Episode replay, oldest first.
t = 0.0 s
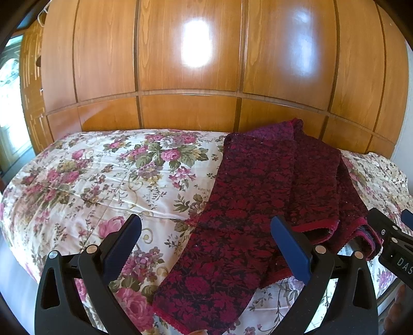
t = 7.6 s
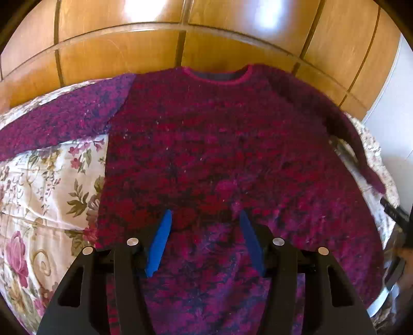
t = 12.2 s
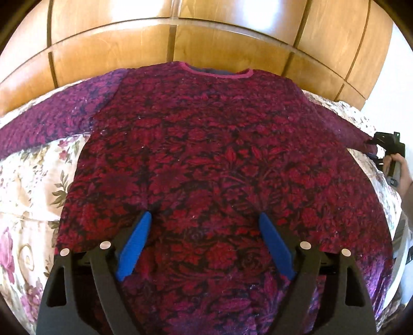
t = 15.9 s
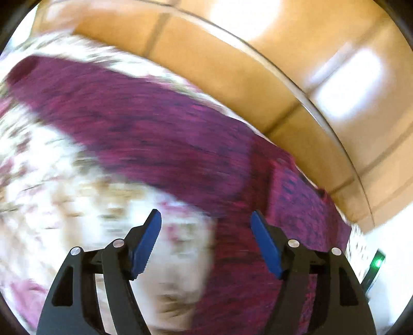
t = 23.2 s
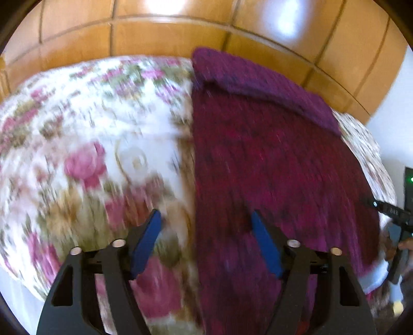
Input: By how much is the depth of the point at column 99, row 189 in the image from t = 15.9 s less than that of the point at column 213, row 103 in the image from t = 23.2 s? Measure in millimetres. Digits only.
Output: 104
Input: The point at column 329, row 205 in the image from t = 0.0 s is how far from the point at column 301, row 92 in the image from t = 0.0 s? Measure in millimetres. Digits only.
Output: 496
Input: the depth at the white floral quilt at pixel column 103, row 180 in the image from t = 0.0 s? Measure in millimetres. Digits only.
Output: 313
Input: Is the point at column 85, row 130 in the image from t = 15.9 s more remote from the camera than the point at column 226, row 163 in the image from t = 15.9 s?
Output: Nope.
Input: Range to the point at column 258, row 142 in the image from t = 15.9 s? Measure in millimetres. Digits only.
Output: 241
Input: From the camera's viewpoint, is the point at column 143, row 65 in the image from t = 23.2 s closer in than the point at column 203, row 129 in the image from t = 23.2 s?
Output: Nope.
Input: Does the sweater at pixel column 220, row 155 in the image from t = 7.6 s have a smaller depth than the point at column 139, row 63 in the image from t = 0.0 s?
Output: Yep.
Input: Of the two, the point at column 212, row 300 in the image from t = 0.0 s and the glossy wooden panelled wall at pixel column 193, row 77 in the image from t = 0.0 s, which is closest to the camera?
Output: point at column 212, row 300 in the image from t = 0.0 s
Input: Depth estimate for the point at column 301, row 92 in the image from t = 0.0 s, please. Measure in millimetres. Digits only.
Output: 464
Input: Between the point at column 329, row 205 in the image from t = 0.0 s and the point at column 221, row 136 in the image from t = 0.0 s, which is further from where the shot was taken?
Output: point at column 221, row 136 in the image from t = 0.0 s
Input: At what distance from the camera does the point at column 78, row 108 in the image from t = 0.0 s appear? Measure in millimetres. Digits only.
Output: 566
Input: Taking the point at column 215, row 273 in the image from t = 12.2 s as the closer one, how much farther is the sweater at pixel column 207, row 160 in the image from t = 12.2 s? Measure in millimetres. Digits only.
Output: 51
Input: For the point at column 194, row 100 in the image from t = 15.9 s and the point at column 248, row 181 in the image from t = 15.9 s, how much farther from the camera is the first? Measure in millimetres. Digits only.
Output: 28
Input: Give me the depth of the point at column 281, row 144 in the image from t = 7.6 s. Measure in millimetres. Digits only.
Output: 198
